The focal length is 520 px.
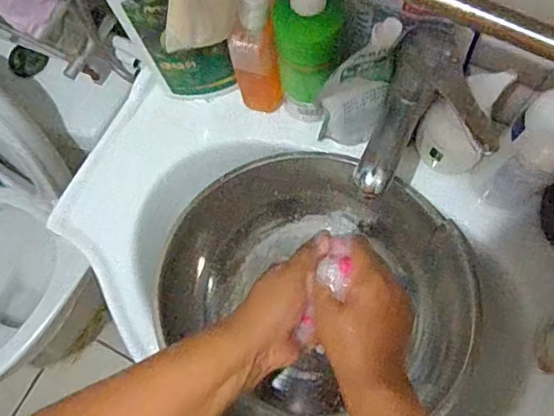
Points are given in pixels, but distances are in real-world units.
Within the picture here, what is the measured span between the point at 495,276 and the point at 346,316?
22.3 centimetres

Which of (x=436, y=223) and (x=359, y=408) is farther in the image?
(x=436, y=223)

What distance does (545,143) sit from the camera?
40.9cm

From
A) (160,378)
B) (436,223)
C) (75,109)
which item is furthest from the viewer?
(75,109)

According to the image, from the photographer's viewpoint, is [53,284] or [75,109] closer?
[75,109]

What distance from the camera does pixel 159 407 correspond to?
14.47 inches

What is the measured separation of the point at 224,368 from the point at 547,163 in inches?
12.04

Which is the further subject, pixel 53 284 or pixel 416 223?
pixel 53 284

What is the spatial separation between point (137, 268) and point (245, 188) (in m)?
0.15

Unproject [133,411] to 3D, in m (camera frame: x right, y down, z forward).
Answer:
(-0.096, 0.136, 0.360)

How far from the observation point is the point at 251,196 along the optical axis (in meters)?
0.58

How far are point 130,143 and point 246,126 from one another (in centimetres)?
13.9

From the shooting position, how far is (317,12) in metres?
0.43

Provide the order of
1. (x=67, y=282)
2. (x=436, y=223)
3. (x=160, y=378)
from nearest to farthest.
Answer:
(x=160, y=378)
(x=436, y=223)
(x=67, y=282)

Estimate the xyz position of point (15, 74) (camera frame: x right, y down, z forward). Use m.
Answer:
(-0.442, -0.226, 0.878)

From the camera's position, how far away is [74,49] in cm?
77.3

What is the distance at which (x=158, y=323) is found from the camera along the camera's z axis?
1.626ft

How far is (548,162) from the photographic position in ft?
1.37

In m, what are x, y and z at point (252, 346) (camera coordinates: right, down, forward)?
(-0.019, 0.105, 0.402)

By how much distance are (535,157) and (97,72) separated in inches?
27.31

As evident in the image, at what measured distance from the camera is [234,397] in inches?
15.73

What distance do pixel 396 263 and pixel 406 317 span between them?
192 millimetres

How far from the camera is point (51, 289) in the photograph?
1052 mm
